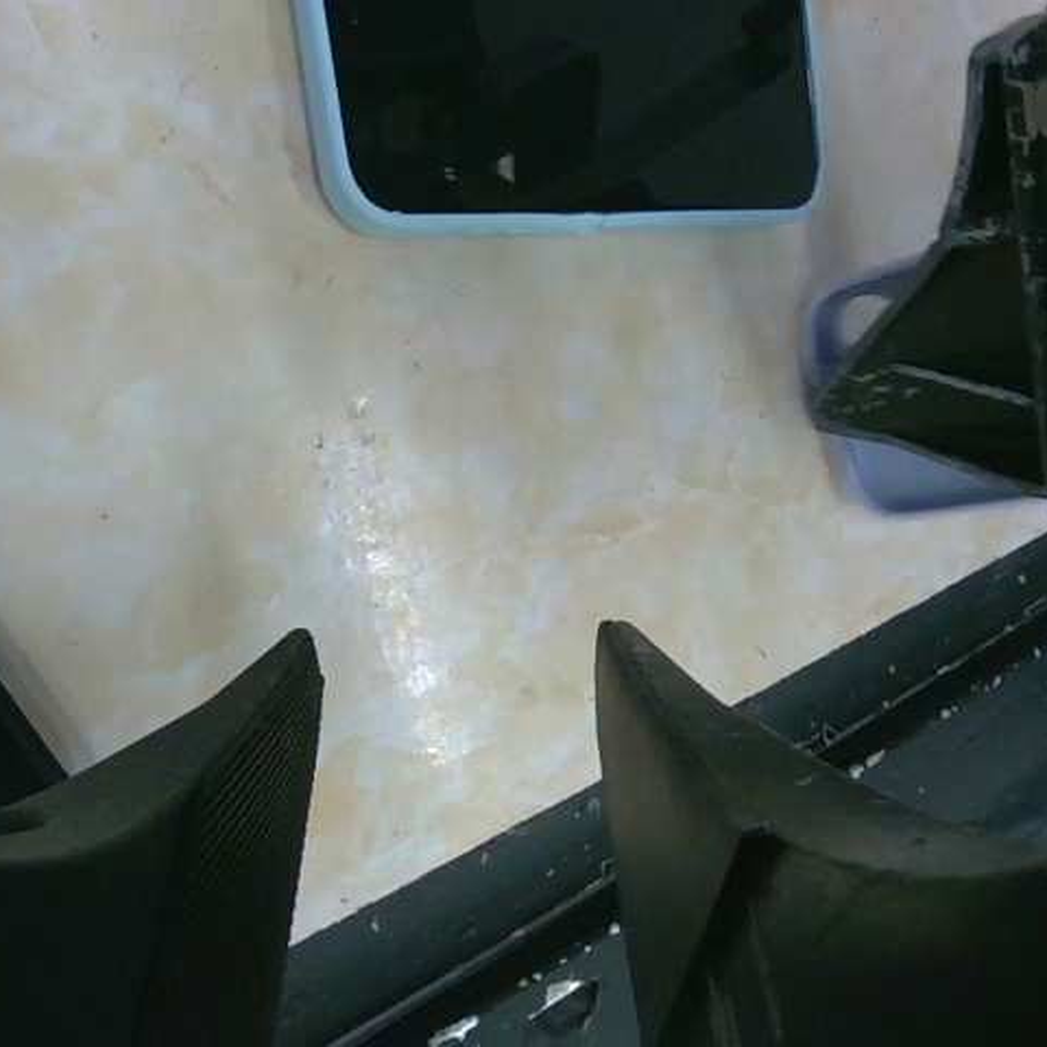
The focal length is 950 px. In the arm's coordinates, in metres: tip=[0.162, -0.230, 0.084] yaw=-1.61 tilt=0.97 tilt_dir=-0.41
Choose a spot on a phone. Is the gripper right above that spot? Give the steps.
Phone: pixel (511, 114)
Going straight down, the gripper lands at: (306, 610)
Error right in the image ~ 0.043 m
Error up in the image ~ 0.116 m
Image right, in the arm's axes = (cos(yaw), sin(yaw)) = (cos(-1.61), sin(-1.61)) = (-0.039, -0.999)
Image up, in the arm's axes = (-sin(yaw), cos(yaw)) = (0.999, -0.039)
Move = error right * image right + error up * image up = 0.043 * (-0.039, -0.999) + 0.116 * (0.999, -0.039) = (0.114, -0.047) m
Goal = tip + move = (0.162, -0.230) + (0.114, -0.047) = (0.276, -0.277) m
Length of the move = sqrt(0.114**2 + (-0.047)**2) = 0.123 m
Lined up (within 0.02 m)? 0.123 >= 0.02, so no
